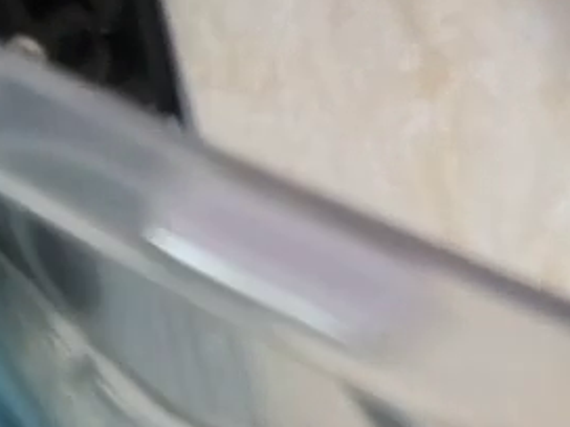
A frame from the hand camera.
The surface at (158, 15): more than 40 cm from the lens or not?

yes

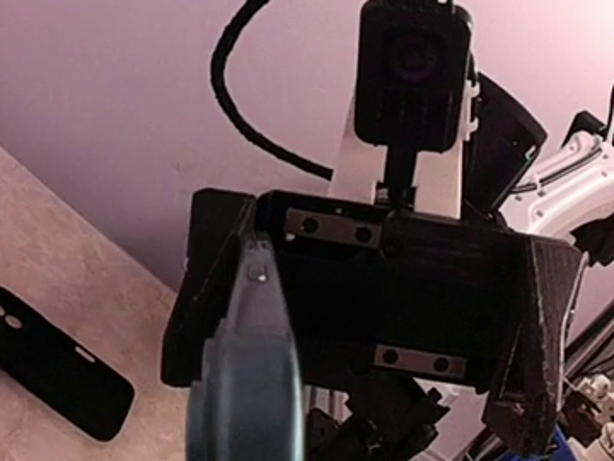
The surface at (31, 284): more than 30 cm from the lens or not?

yes

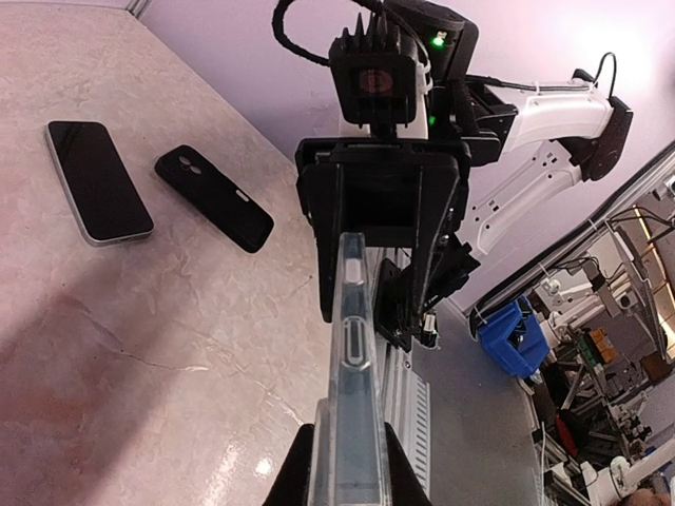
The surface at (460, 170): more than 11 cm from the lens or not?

yes

